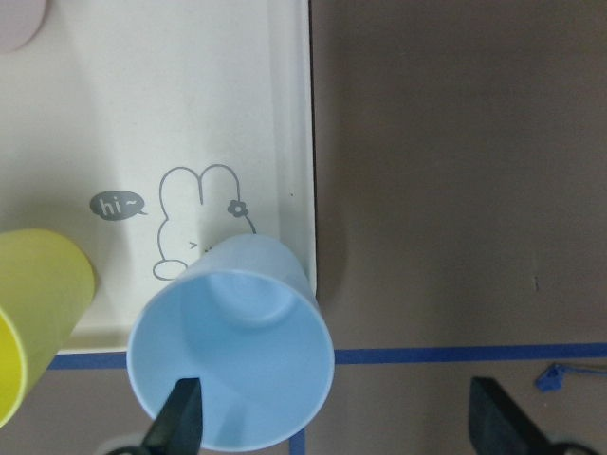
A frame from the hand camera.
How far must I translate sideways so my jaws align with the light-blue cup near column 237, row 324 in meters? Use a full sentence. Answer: Lining my fingers up with the light-blue cup near column 237, row 324 takes a sideways move of 0.051 metres to the left.
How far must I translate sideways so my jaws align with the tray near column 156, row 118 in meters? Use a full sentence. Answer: Lining my fingers up with the tray near column 156, row 118 takes a sideways move of 0.088 metres to the left.
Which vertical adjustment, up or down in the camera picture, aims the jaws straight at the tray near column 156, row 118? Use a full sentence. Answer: From the wrist cam's viewpoint, getting the tool on the tray near column 156, row 118 means going up.
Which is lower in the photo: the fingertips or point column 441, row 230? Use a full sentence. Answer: In the photo, the fingertips appear lower than point column 441, row 230.
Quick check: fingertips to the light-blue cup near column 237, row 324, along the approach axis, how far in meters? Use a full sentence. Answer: In the pointing direction, the distance still to close between the jaws and the light-blue cup near column 237, row 324 is 0.083 metres.
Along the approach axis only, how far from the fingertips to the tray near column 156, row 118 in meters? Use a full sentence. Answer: The forward distance from the fingertips along the approach axis to the tray near column 156, row 118 is 0.072 metres.
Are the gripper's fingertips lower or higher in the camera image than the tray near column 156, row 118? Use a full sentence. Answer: The gripper's fingertips are lower in the camera image.
